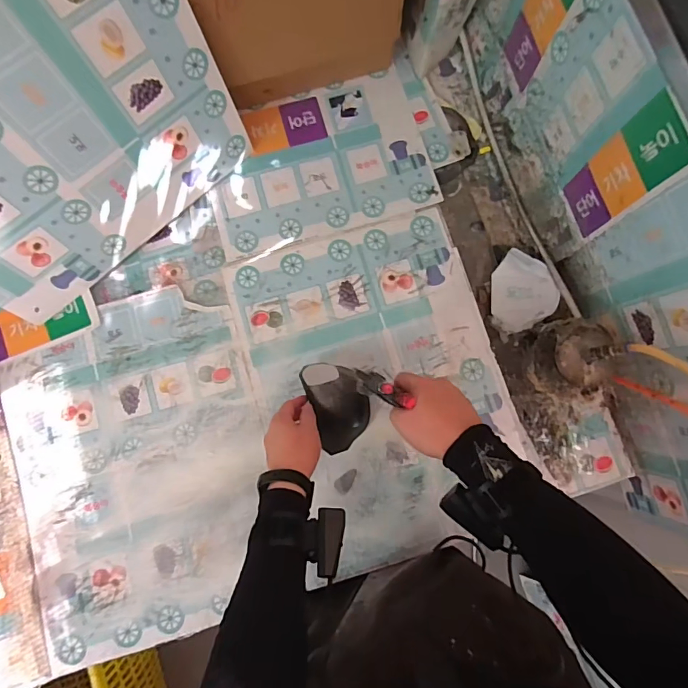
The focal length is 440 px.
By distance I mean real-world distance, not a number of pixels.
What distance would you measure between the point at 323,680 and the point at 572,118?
766 mm

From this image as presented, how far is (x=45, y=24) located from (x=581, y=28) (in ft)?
2.08

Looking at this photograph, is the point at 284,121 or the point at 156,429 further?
the point at 284,121

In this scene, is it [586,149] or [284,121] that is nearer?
[586,149]

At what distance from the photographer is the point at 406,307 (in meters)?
0.74

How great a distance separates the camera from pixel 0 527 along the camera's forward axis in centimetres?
69.3

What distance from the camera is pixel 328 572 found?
1.537 ft

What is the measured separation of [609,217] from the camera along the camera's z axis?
0.61 metres

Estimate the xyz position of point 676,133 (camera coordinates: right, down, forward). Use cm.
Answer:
(36.1, -22.8, 47.7)

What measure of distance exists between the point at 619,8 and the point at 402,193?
364mm

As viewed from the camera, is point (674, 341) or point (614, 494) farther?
point (614, 494)

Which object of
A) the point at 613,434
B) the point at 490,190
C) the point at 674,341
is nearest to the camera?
the point at 674,341

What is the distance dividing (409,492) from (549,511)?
314mm

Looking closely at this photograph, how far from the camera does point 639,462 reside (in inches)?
28.08

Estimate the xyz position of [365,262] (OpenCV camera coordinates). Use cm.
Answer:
(3.7, -13.9, 75.4)

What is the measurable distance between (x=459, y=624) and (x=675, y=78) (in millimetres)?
602

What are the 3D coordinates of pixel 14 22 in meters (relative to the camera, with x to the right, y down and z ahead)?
(-0.350, -0.341, 0.467)

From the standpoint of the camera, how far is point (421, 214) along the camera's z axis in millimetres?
769

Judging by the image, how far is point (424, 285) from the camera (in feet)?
2.44

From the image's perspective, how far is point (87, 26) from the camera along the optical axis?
50.8cm

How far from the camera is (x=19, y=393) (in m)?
0.72

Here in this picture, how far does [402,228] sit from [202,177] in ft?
1.16

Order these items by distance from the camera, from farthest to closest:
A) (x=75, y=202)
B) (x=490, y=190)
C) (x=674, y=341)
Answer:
(x=490, y=190)
(x=75, y=202)
(x=674, y=341)
